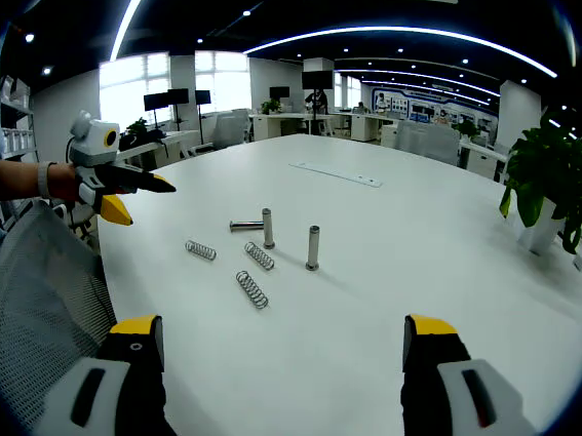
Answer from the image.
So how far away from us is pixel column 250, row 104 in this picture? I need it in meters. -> ~5.111 m
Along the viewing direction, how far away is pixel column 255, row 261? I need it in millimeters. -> ~288 mm
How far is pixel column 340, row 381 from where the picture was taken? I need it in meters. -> ~0.144 m
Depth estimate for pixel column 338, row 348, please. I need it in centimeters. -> ~17.4 cm
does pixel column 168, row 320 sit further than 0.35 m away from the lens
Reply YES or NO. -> NO
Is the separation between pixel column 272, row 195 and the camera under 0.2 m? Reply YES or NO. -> NO
